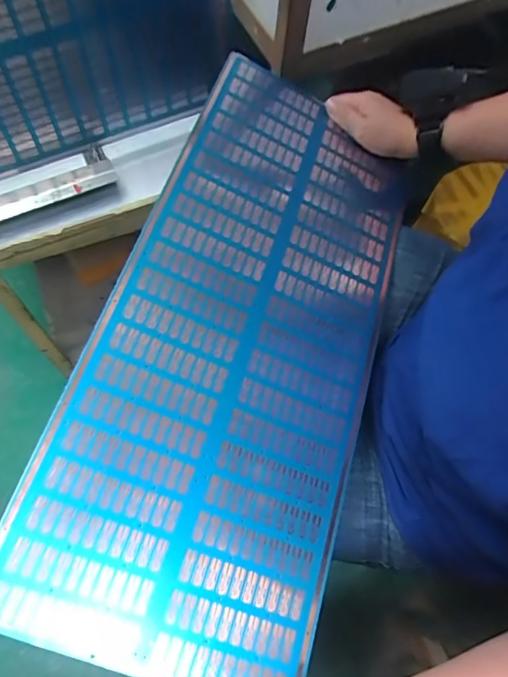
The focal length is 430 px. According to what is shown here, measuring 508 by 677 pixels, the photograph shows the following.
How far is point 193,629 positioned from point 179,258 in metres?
0.313

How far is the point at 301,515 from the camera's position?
34.8cm

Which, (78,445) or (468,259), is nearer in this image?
(78,445)

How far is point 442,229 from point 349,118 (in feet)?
1.174

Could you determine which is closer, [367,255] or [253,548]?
[253,548]

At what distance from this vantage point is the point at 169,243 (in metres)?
0.407

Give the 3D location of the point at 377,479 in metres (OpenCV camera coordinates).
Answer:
(0.130, 0.155, 0.453)

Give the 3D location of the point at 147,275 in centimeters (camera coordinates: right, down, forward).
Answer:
(-9.6, -5.2, 38.3)

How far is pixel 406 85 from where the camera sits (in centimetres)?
53.1

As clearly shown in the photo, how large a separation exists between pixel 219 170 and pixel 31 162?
28.7 centimetres

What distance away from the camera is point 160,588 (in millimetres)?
286

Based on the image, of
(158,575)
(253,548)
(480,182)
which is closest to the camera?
(158,575)

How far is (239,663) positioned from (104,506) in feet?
0.509

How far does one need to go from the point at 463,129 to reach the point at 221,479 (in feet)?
1.456

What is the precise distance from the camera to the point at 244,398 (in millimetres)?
371

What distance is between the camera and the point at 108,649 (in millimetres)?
257

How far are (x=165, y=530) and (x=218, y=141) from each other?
15.40 inches

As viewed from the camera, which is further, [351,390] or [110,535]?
[351,390]

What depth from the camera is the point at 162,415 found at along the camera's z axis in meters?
0.340

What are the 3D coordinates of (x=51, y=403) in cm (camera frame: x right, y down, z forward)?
(-48.0, 15.8, 94.2)

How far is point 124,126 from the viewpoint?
1.993 ft

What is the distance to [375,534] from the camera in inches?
17.42

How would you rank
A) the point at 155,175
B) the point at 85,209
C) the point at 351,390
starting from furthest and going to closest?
the point at 155,175 > the point at 85,209 > the point at 351,390
